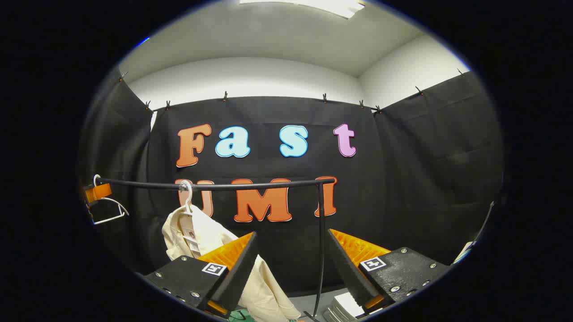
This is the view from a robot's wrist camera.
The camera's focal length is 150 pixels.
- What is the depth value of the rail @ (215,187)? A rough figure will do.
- 14 in.
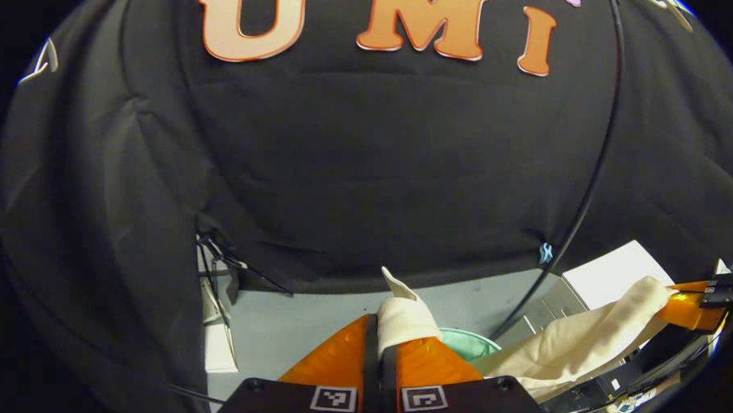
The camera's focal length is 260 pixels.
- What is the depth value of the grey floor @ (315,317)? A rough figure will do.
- 43 in.
